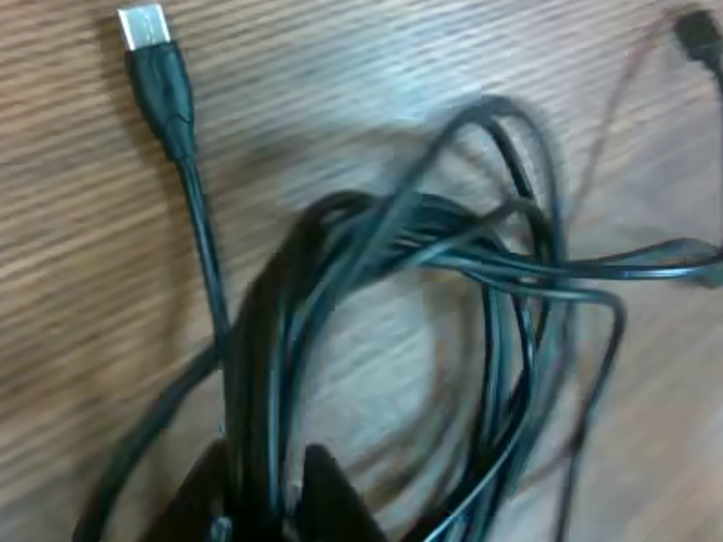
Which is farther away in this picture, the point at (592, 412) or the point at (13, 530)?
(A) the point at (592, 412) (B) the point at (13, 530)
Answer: A
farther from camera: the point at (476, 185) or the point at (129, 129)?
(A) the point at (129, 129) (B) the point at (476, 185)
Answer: B
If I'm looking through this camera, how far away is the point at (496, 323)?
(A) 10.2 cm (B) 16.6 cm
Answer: B
